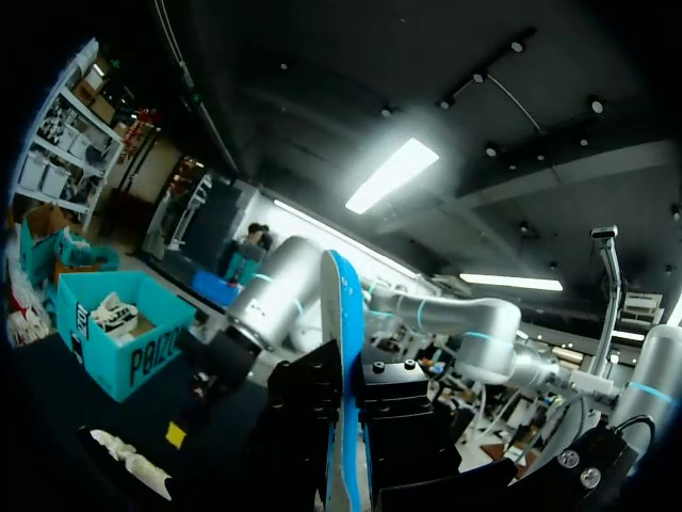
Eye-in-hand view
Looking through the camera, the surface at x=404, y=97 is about 169.8 cm away.
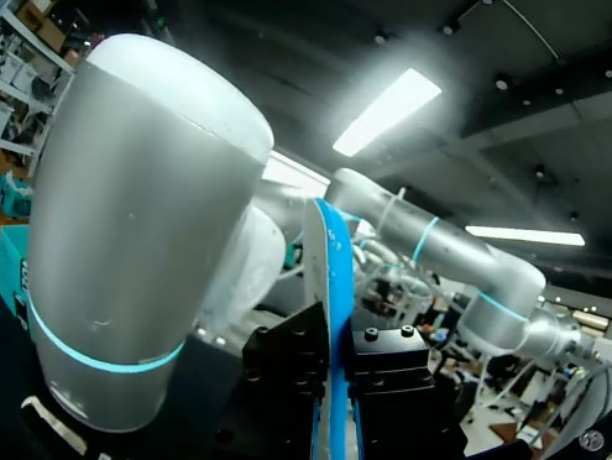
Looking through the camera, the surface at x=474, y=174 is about 277.1 cm away.
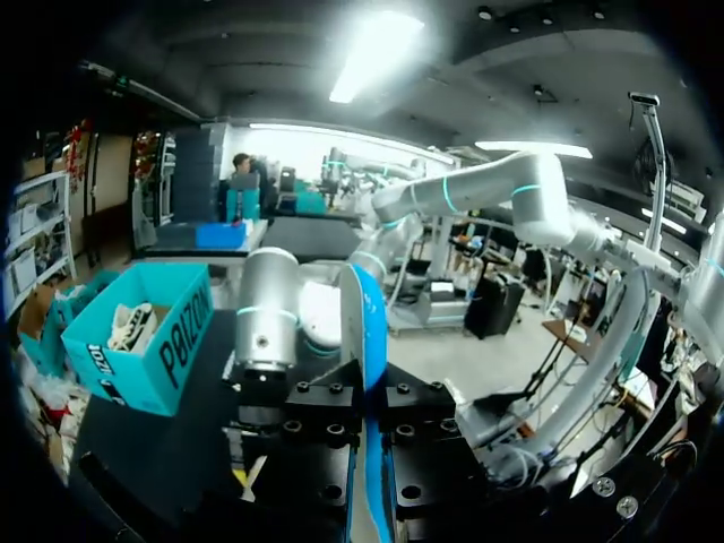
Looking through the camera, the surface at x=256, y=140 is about 334.6 cm away.
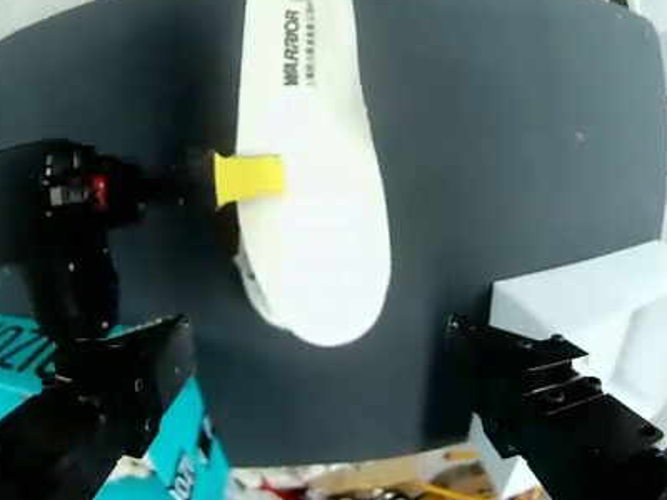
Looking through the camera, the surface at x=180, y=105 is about 31.2 cm away.
